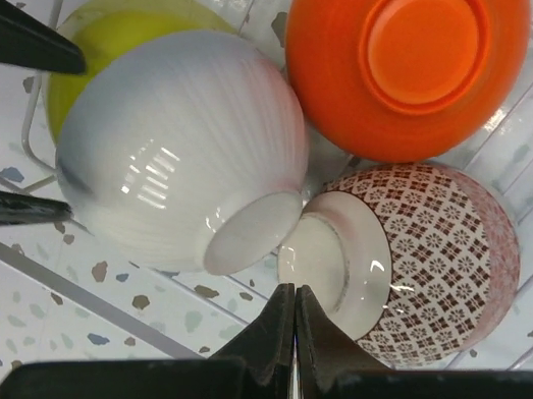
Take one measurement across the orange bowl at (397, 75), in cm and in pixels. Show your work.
Physical size ≈ 9.6 cm
Opposite edges: (289, 78), (516, 78)
Size in pixels = 516 - 289 = 227 px
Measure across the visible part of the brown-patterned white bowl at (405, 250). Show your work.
Physical size ≈ 10.7 cm
Opposite edges: (326, 187), (495, 326)
Size in pixels = sqrt((495 - 326)^2 + (326 - 187)^2) = 219 px
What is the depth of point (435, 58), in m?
0.151
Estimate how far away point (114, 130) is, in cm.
14.4
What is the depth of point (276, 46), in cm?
23.7
